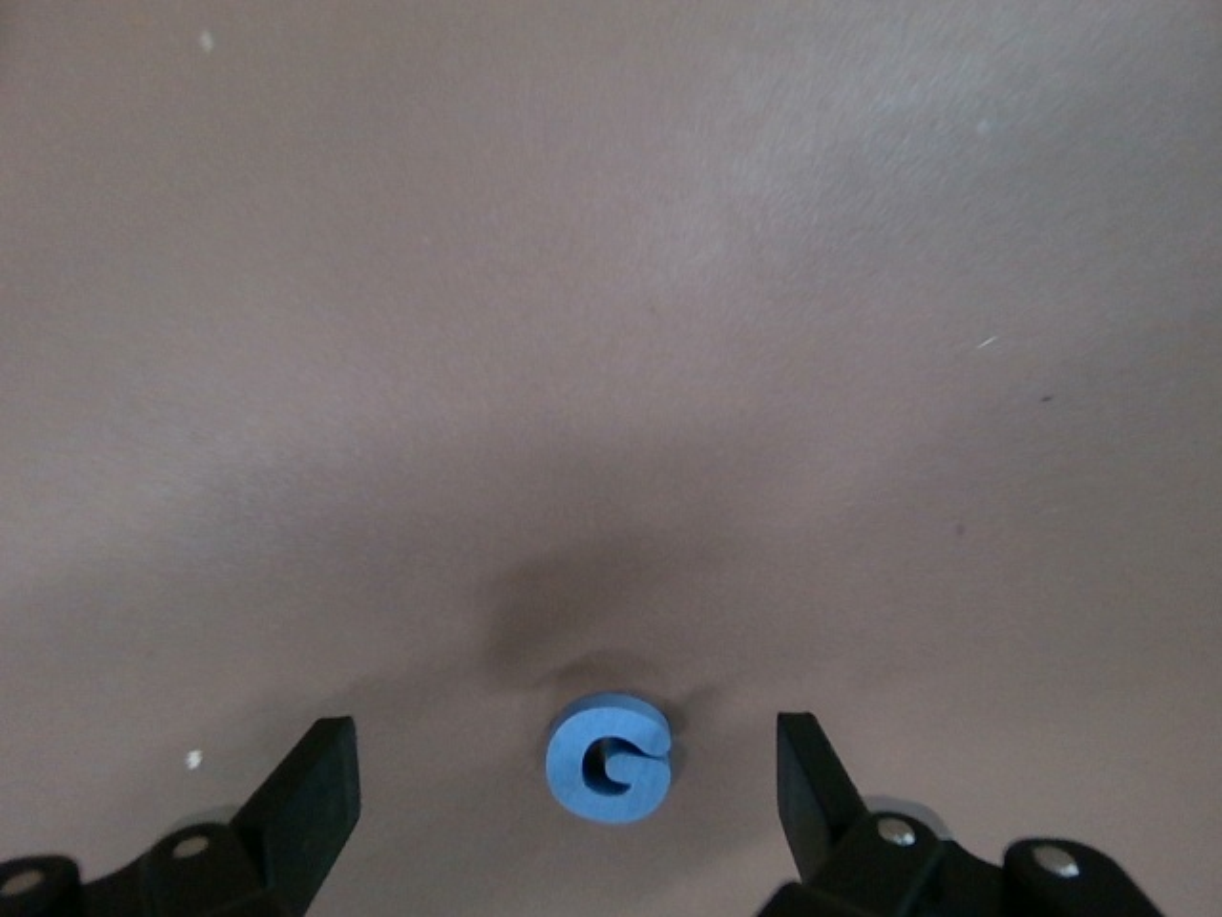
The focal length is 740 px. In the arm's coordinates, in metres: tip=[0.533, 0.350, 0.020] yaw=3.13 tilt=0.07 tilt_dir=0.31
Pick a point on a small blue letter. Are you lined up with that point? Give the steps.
Small blue letter: pixel (606, 759)
Spot straight below the gripper: (577, 684)
Offset right in the image ≈ 0.007 m
Offset up in the image ≈ -0.018 m
Image right, in the arm's axes = (cos(yaw), sin(yaw)) = (cos(3.13), sin(3.13)) = (-1.000, 0.012)
Image up, in the arm's axes = (-sin(yaw), cos(yaw)) = (-0.012, -1.000)
Move = offset right · image right + offset up · image up = 0.007 · (-1.000, 0.012) + (-0.018) · (-0.012, -1.000) = (-0.007, 0.018) m
Target = tip + move = (0.533, 0.350) + (-0.007, 0.018) = (0.526, 0.368) m
Distance to move = √((-0.007)² + 0.018²) = 0.019 m
Lined up (within 0.02 m)? 0.019 < 0.02, so yes
